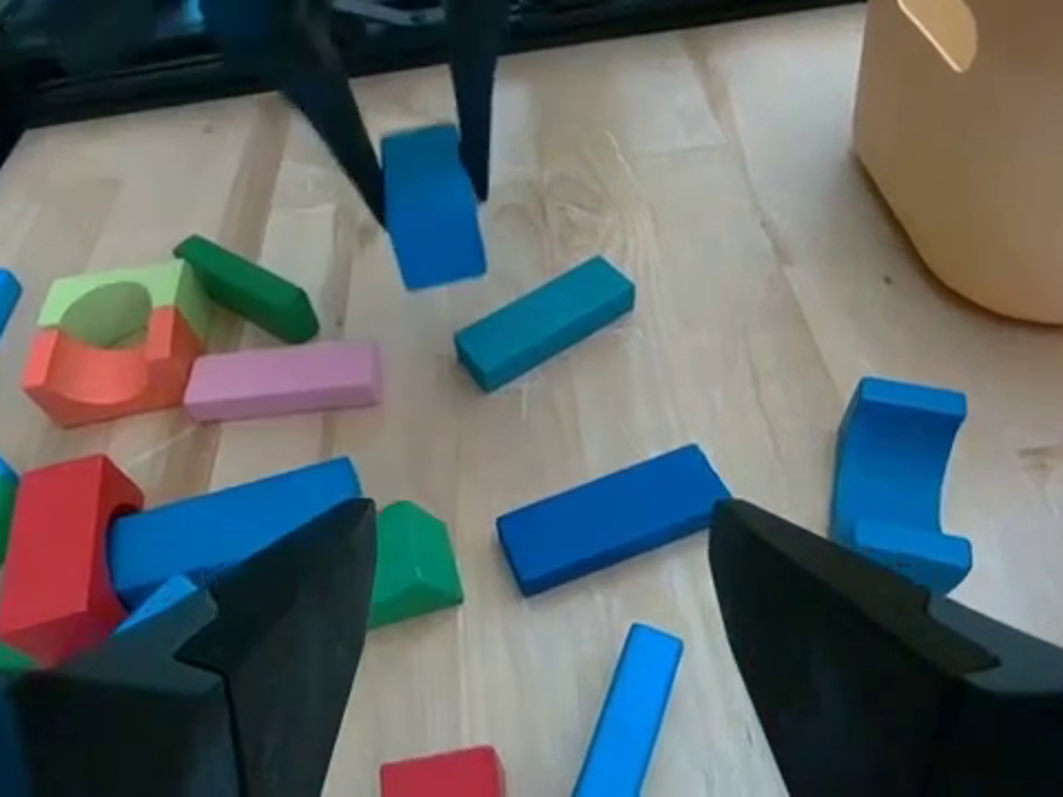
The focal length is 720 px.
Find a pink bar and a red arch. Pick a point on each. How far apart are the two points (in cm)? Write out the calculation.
Pink bar: pixel (280, 379), depth ≈ 27.9 cm
Red arch: pixel (96, 379), depth ≈ 29.4 cm
Offset across the image ≈ 8.0 cm
Depth offset = 29.4 − 27.9 = 1.5 cm
Distance = √(offset across the image² + depth offset²) = √(8.0² + 1.5²) = 8.1 cm
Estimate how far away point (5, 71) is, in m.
0.44
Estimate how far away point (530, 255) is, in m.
0.32
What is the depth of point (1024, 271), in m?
0.24
